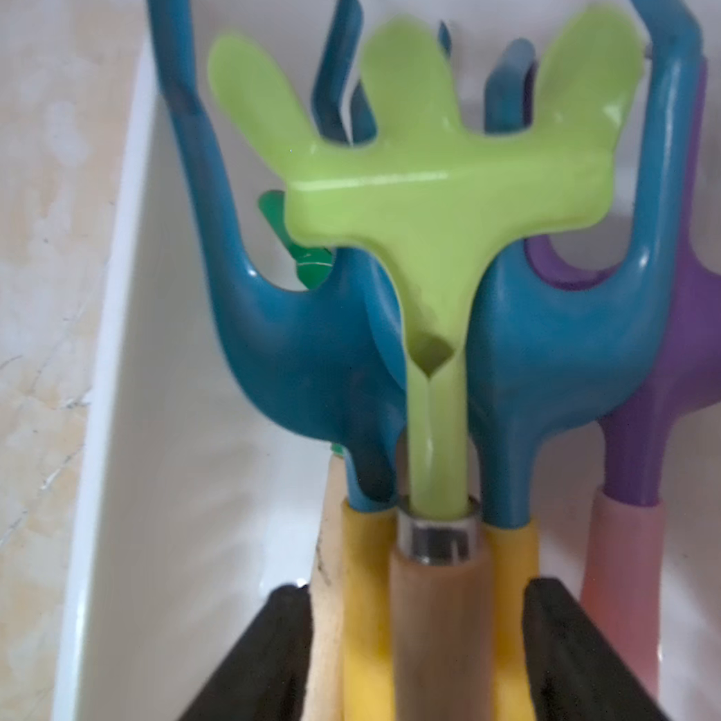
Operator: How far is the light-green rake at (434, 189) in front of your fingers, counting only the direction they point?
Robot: 3.0 cm.
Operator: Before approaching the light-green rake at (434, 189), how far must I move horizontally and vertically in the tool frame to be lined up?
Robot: 0.3 cm to the right; 7.4 cm up.
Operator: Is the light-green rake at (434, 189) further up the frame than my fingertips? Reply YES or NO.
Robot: YES.
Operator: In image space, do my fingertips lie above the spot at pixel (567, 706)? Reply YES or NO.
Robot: YES.
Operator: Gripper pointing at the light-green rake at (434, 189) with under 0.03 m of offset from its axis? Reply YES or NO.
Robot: NO.
